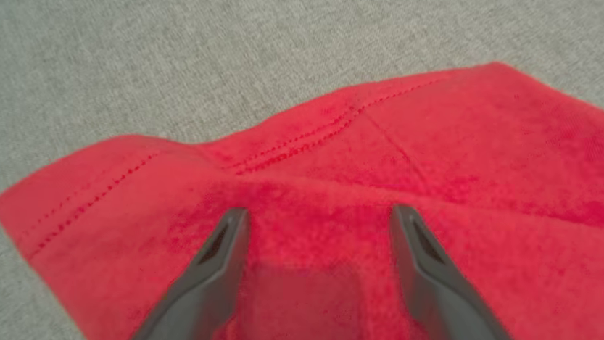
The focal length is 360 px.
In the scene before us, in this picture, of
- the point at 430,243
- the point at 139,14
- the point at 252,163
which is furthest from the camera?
the point at 139,14

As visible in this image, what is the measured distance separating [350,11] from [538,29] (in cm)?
7.8

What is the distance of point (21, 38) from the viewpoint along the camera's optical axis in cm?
16.1

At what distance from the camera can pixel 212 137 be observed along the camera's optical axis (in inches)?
5.39

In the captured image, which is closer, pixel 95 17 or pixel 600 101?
pixel 600 101

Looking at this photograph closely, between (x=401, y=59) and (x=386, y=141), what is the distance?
0.138ft

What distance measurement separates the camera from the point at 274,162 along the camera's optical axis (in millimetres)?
131

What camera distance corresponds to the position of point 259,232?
110 mm

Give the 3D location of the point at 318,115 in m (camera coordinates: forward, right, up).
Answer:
(0.135, 0.006, 0.020)

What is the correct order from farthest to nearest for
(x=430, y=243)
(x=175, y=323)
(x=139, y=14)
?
(x=139, y=14) → (x=430, y=243) → (x=175, y=323)

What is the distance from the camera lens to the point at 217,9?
0.509ft

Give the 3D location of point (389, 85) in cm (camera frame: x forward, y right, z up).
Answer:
(13.7, 3.3, 3.2)

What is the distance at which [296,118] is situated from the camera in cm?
13.6

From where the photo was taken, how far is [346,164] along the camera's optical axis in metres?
0.121

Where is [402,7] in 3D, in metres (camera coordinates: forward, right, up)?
(0.152, 0.042, 0.068)

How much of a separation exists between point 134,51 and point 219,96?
1.73 inches

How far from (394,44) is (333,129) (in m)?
0.046

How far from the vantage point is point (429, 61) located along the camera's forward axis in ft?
0.471

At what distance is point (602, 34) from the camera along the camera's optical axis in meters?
0.148

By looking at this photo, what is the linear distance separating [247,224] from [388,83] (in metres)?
0.077

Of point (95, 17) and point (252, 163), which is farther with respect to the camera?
point (95, 17)

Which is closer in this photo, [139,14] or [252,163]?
[252,163]

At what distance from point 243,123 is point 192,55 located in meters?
0.038
